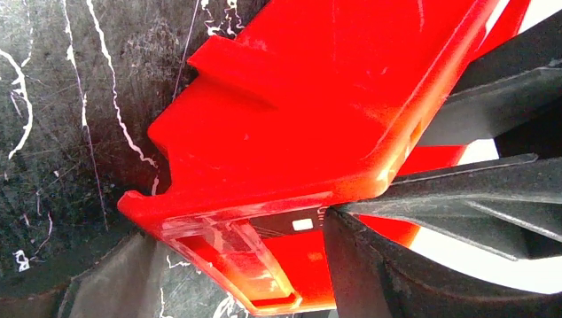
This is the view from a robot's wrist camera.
Input: Which would the camera see as farther away: the spot at 557,131 or the spot at 67,119?
[1] the spot at 557,131
[2] the spot at 67,119
Output: 1
Input: Which would the camera see as farther away: the spot at 402,133 or the spot at 136,148?
[1] the spot at 136,148
[2] the spot at 402,133
Output: 1
Input: What depth would a depth sensor at the camera report for the spot at 117,98?
[1] 11 cm
[2] 17 cm
[3] 8 cm
[4] 5 cm
Output: 1
Input: Judge whether the spot at 176,142 lies more than 5.7 cm away from the camera.
[1] No
[2] Yes
Output: 2
Input: Estimate depth: the spot at 347,228.
[1] 7 cm
[2] 11 cm
Output: 2
Input: How far is the spot at 136,148 from the spot at 176,142?
[1] 4 cm
[2] 2 cm
Output: 2
Input: Give the 3D distance separating the spot at 402,133 and the spot at 557,131.
[1] 4 cm
[2] 6 cm
[3] 8 cm
[4] 2 cm
Output: 3
